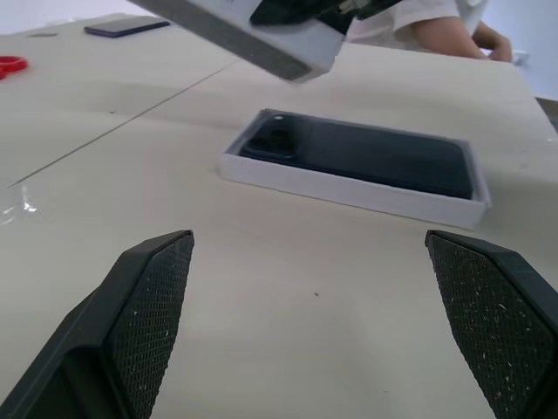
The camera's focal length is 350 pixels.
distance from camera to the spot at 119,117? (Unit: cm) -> Roughly 33.6 cm.
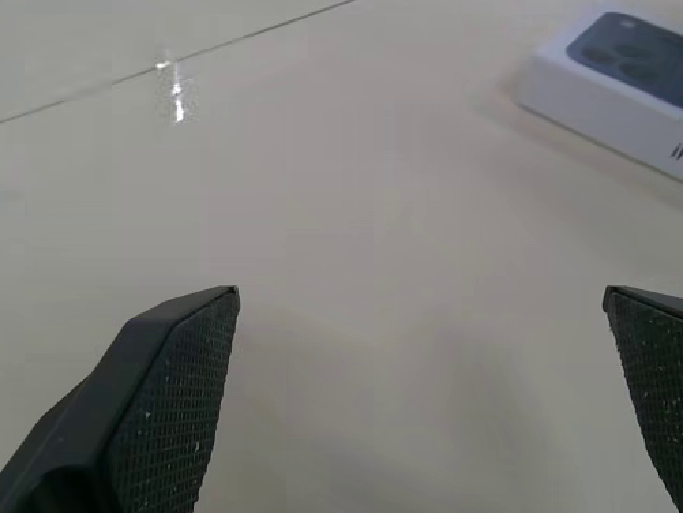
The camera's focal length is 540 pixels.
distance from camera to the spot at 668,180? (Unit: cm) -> Roughly 23.7 cm.
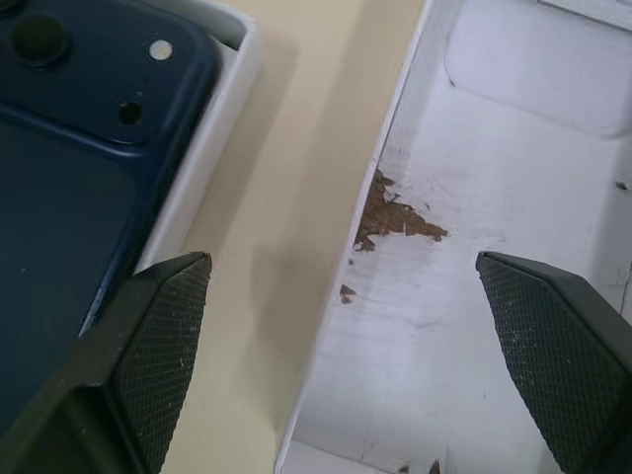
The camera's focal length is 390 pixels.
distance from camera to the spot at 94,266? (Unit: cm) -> Roughly 10.2 cm.
